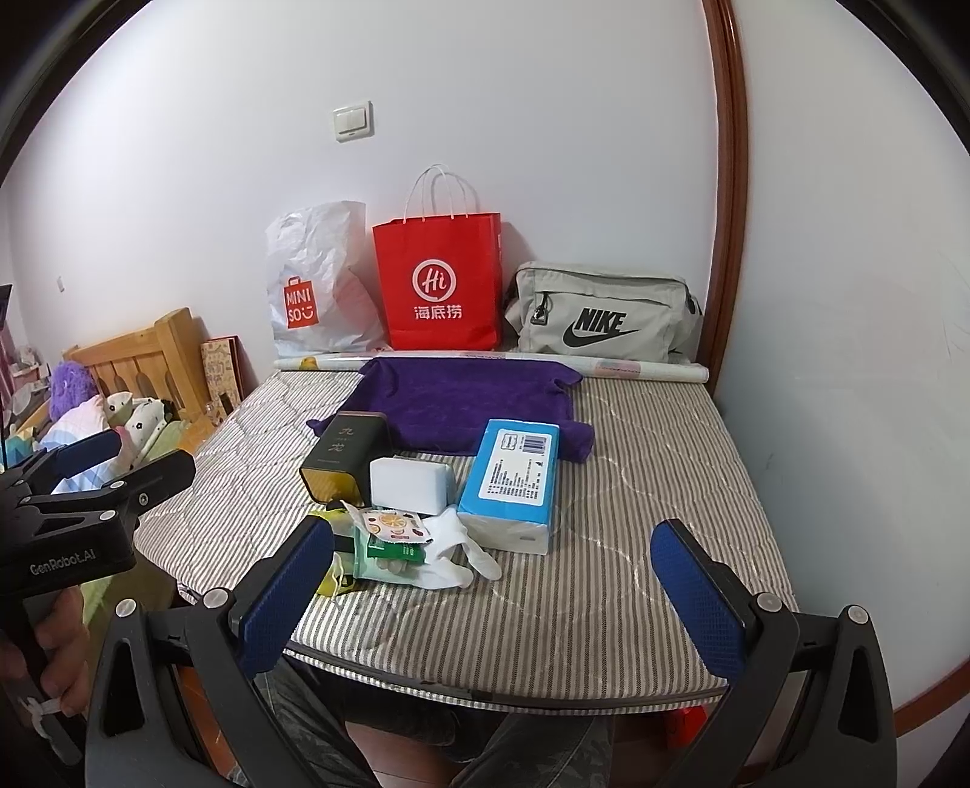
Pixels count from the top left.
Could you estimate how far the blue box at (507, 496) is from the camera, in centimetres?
36.3 cm
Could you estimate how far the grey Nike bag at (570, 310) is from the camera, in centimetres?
65.4 cm
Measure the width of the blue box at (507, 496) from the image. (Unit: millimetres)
89 mm
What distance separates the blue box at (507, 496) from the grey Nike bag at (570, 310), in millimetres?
417 mm
